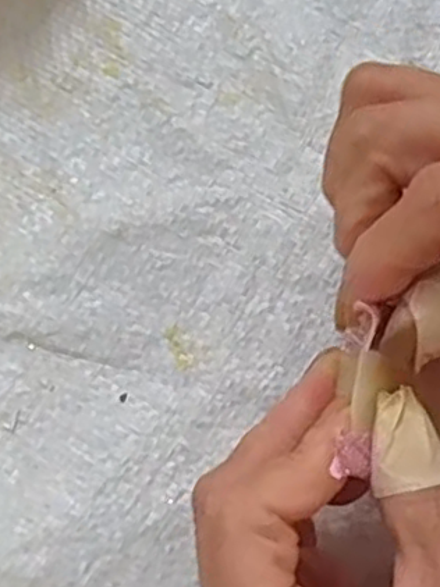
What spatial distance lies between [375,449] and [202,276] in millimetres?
102

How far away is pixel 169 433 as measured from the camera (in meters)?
0.26

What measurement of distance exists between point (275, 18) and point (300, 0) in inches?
0.44

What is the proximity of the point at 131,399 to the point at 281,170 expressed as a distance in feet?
0.30

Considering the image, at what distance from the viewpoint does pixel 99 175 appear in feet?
0.92

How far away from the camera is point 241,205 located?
0.902 ft

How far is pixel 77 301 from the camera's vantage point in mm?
270

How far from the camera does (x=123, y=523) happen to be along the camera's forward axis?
0.24m

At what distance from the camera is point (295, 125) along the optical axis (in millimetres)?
279

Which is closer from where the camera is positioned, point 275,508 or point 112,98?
point 275,508

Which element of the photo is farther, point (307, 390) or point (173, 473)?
point (173, 473)

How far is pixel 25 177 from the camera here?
11.07 inches

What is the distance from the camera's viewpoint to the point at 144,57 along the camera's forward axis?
0.945 feet

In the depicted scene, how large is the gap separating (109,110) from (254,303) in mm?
84

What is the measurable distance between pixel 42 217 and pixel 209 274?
59 millimetres

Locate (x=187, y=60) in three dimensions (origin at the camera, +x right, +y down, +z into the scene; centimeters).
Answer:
(-1.1, -8.1, 28.8)

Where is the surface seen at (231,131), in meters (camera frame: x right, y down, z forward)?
(0.004, -0.055, 0.282)

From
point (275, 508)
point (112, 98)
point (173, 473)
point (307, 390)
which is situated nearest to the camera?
point (275, 508)

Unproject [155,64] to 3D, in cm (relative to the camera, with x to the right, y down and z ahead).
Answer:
(-2.2, -8.0, 28.7)

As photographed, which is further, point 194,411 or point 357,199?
point 194,411

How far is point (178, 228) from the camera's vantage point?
27.4cm

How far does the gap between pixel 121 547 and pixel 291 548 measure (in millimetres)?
81

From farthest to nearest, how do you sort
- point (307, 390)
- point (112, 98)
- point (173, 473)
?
point (112, 98)
point (173, 473)
point (307, 390)
